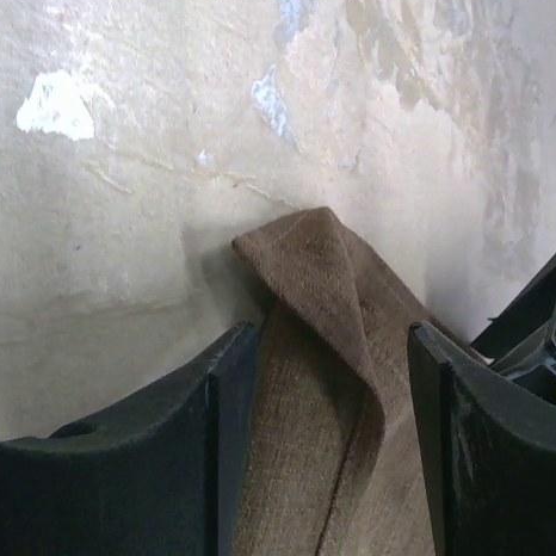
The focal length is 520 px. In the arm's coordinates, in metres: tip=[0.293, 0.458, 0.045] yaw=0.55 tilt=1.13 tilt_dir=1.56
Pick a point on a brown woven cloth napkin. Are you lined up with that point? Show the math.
Brown woven cloth napkin: at (333, 501)
Going straight down, the gripper lands at: (253, 322)
Gap right in the image ≈ 0.030 m
Gap up in the image ≈ -0.069 m
Image right, in the arm's axes = (cos(yaw), sin(yaw)) = (cos(0.55), sin(0.55)) = (0.853, 0.523)
Image up, in the arm's axes = (-sin(yaw), cos(yaw)) = (-0.523, 0.853)
Move = gap right × image right + gap up × image up = 0.030 × (0.853, 0.523) + (-0.069) × (-0.523, 0.853) = (0.062, -0.043) m
Goal = tip + move = (0.293, 0.458) + (0.062, -0.043) = (0.355, 0.415) m
Distance to move = √(0.062² + (-0.043)²) = 0.075 m
Lined up (within 0.02 m)? 0.075 ≥ 0.02, so no
